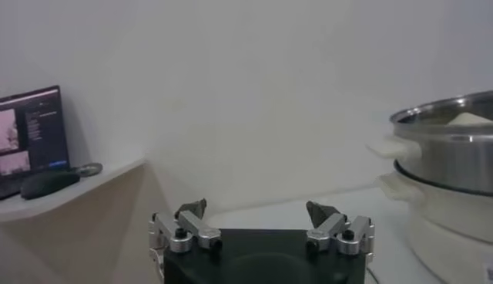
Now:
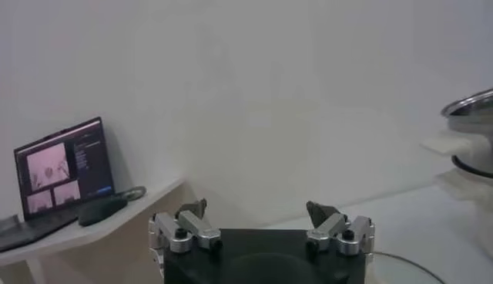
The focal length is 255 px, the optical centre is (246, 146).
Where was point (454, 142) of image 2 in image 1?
[395, 146]
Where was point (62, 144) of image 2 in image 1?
[11, 111]
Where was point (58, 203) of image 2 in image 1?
[3, 173]
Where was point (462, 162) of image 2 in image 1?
[400, 166]
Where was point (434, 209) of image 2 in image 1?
[377, 207]
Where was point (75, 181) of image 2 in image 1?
[25, 152]
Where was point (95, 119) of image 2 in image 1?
[53, 87]
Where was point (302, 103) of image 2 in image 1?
[270, 96]
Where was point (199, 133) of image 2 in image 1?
[164, 115]
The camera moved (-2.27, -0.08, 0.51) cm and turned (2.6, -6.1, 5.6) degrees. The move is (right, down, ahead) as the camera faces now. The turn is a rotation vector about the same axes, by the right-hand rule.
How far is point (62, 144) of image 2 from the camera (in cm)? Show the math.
Match in image 1: (11, 111)
Lens distortion: small
With the camera's turn undone = (11, 111) rotated by (-2.6, 6.1, -5.6) degrees = (56, 145)
Parallax in x = 56 - 62 = -6 px, too small to triangulate
Estimated depth ≈ 84.0 cm
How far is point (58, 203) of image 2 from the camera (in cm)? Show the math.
Match in image 1: (3, 173)
Lens distortion: small
With the camera's turn undone = (3, 173) rotated by (-2.6, 6.1, -5.6) degrees = (53, 202)
Parallax in x = 53 - 58 = -5 px, too small to triangulate
Estimated depth ≈ 83.0 cm
